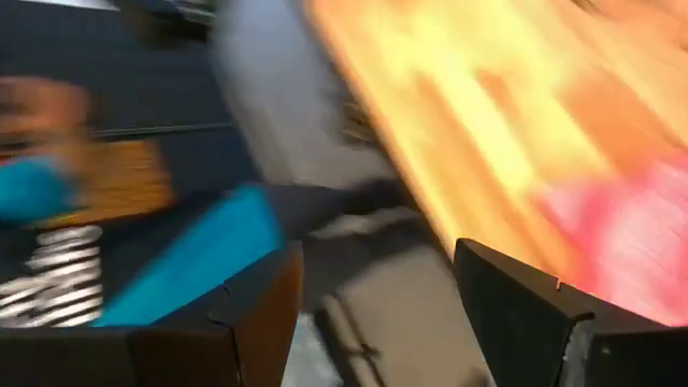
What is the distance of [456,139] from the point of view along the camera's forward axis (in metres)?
0.394

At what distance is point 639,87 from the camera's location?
0.869ft

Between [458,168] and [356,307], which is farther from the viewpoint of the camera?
[356,307]

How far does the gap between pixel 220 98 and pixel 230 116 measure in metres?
0.153

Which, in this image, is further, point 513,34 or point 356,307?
point 356,307

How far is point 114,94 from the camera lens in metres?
2.034

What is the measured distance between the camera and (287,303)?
0.085m

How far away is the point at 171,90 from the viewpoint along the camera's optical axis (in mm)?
2259

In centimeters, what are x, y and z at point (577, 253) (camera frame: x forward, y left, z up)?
(31.5, -20.7, -5.4)

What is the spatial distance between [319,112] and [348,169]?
38.8 cm

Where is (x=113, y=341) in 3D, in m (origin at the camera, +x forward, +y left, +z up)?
(0.034, 0.024, -0.015)

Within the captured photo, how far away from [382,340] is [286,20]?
1.892m

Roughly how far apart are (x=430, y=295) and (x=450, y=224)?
1115 mm

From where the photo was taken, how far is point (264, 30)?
2.314m

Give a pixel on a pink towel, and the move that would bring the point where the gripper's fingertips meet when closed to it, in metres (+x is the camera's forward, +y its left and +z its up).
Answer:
(622, 232), offset (0.177, -0.215, -0.014)

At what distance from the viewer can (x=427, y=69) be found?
1.346 feet

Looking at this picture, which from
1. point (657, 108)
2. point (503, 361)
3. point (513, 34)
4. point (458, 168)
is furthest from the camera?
point (458, 168)

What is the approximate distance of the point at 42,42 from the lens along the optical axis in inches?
75.70
